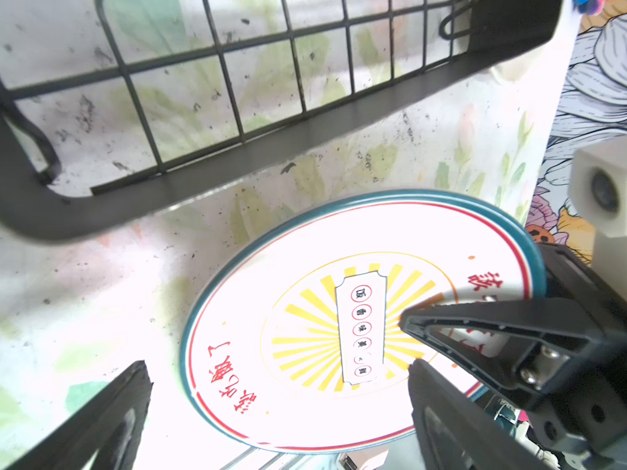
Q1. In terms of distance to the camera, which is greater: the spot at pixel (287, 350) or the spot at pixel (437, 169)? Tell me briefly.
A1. Looks like the spot at pixel (437, 169).

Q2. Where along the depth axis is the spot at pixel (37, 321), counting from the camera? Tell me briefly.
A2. Depth: 9.9 cm.

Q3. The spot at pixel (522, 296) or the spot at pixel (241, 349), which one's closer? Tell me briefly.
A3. The spot at pixel (241, 349) is nearer the lens.

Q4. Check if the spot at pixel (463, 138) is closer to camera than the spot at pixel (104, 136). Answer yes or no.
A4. no

